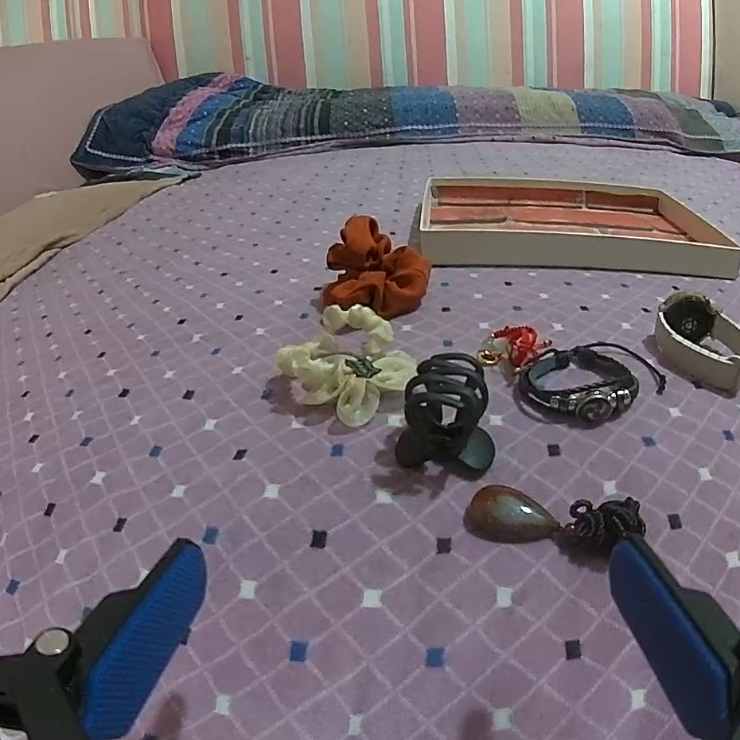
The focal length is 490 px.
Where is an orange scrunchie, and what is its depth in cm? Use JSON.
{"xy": [388, 280], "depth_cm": 35.1}
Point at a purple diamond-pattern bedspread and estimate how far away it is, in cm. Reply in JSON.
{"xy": [397, 707], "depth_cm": 14.9}
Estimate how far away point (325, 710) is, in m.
0.148
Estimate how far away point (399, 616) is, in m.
0.177
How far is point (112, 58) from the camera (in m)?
1.204
